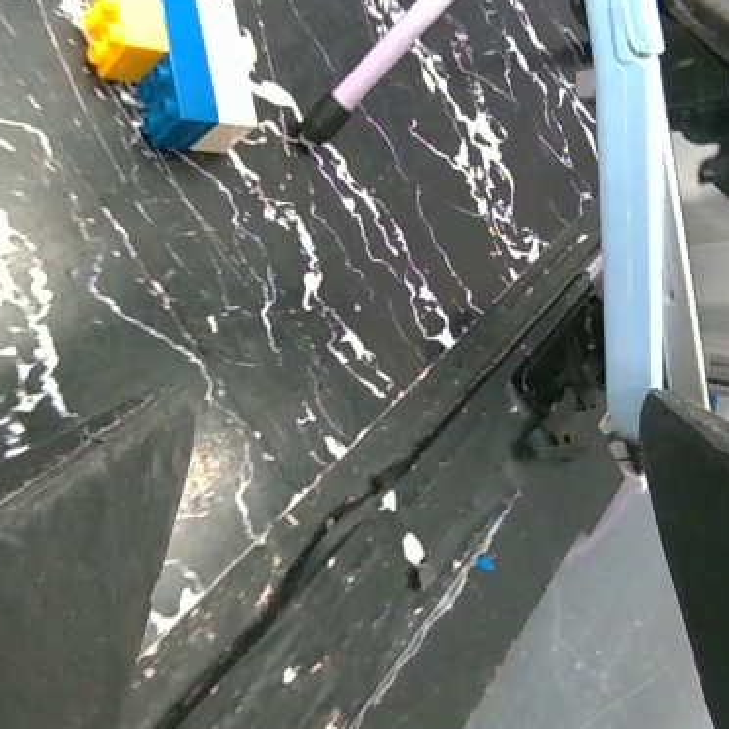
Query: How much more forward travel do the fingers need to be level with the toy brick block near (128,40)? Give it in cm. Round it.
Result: around 21 centimetres
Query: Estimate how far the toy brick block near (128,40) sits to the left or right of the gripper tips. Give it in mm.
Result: left: 124 millimetres
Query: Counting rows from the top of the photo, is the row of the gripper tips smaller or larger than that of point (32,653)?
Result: smaller
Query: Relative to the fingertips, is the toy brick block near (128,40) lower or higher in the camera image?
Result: higher
